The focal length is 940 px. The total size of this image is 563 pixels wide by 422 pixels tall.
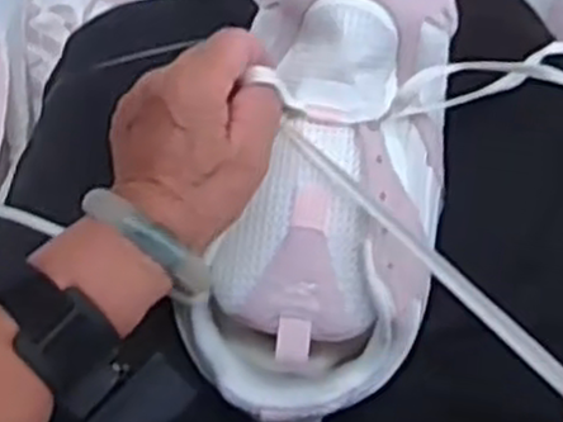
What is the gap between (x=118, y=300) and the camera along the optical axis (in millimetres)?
385

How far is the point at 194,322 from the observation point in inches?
18.48

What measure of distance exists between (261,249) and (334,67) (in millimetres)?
96

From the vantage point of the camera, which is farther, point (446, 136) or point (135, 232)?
point (446, 136)

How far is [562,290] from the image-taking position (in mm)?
490

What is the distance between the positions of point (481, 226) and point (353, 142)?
90mm

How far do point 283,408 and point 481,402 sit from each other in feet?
0.493

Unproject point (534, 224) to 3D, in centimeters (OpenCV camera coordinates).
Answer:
(13.2, 0.7, 49.4)

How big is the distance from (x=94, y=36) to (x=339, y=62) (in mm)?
157

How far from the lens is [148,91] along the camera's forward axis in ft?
1.335

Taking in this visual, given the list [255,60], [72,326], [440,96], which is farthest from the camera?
[440,96]

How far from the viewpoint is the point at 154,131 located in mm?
404

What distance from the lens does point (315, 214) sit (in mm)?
449

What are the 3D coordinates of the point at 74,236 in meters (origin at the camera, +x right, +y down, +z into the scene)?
(-0.088, 0.011, 0.397)

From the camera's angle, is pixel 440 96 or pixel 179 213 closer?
pixel 179 213

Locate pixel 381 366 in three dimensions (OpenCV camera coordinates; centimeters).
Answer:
(4.9, 7.8, 47.0)

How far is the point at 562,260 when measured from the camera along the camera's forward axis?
49.6 centimetres

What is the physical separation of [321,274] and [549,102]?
157mm

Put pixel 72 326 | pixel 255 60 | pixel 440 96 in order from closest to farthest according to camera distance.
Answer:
pixel 72 326 < pixel 255 60 < pixel 440 96

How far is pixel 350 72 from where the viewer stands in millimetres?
460

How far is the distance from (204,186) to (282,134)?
75mm

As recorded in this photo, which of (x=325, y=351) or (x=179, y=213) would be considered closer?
(x=179, y=213)

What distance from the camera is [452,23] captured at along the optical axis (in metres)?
0.486
